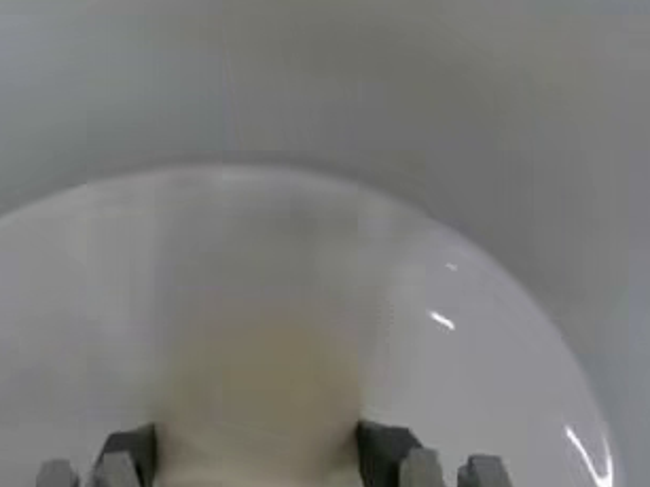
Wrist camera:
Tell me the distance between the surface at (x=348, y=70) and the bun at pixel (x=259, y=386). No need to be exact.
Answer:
That's roughly 0.12 meters.
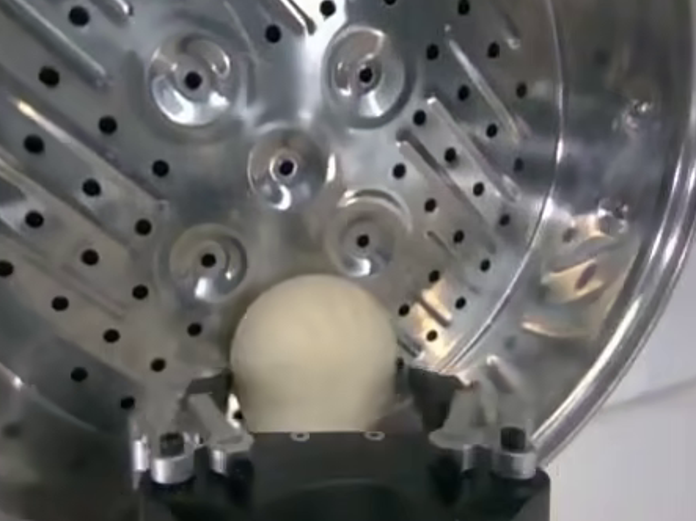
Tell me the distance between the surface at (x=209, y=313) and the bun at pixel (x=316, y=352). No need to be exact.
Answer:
That's roughly 0.05 meters.
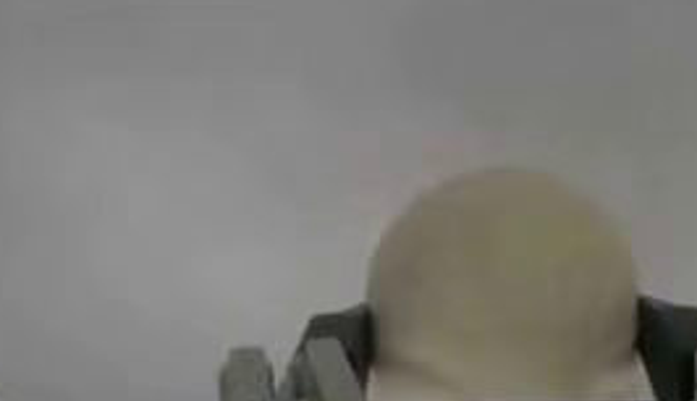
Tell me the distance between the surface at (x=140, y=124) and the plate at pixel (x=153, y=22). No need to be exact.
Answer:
That's roughly 0.03 meters.
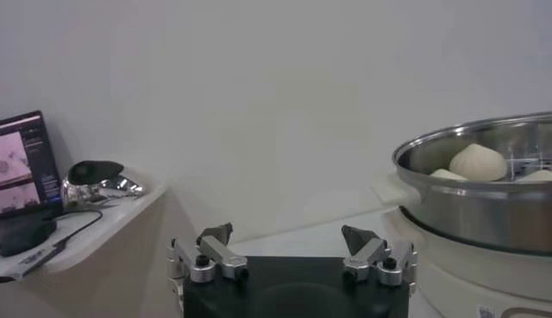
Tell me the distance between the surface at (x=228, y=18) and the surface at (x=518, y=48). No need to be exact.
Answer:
That's roughly 0.66 meters.
